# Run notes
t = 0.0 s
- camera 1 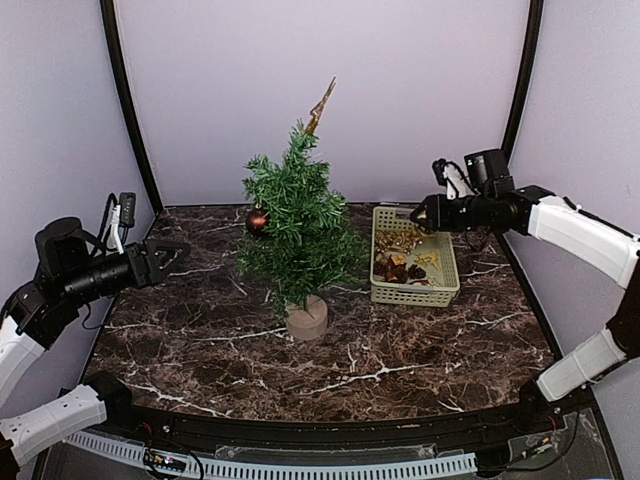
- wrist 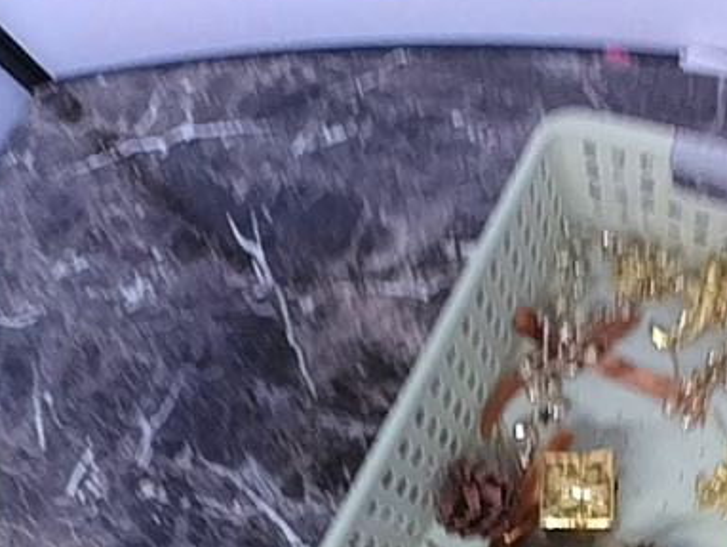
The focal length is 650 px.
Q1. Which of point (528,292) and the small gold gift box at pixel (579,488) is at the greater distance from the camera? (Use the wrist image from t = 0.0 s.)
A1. Point (528,292)

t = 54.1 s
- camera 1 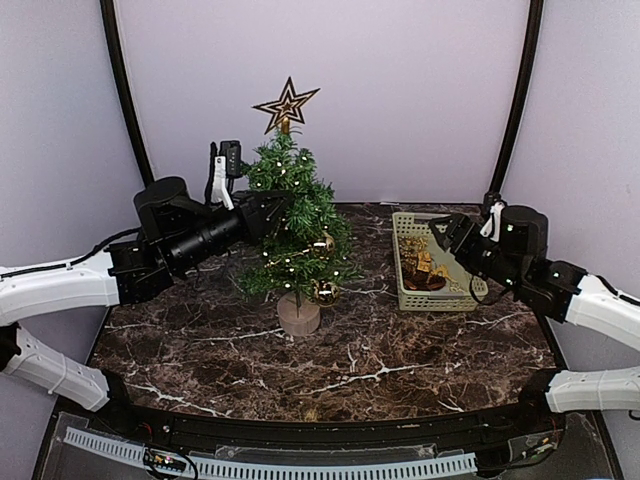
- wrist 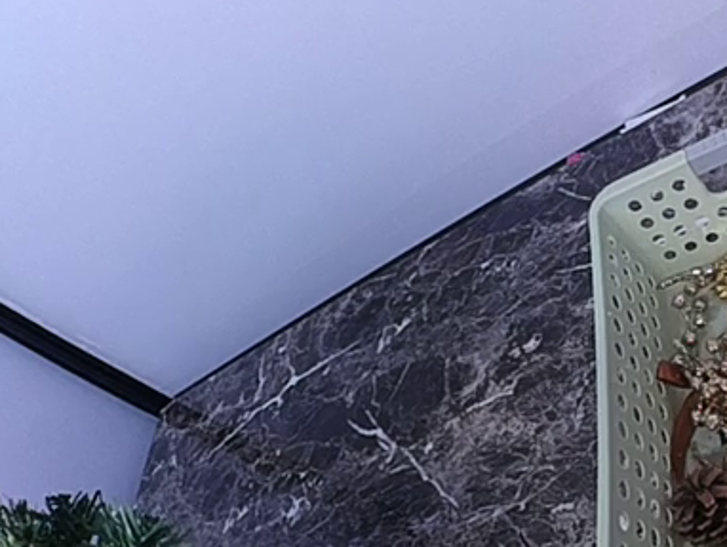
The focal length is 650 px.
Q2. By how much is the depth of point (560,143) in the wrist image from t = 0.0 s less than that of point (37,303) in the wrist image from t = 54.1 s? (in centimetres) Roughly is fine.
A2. 55 cm

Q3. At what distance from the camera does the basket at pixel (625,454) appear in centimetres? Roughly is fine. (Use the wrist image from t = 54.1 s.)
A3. Around 27 cm

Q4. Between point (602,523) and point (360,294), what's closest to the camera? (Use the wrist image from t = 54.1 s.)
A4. Point (602,523)

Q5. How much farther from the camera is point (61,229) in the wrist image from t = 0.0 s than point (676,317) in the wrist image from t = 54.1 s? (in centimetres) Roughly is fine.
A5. 22 cm

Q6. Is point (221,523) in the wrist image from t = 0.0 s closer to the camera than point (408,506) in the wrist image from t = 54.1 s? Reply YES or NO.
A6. YES

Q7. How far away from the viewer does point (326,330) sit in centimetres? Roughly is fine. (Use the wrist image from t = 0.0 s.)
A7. Around 40 cm

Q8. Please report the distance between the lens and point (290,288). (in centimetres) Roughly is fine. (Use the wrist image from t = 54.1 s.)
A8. Around 76 cm

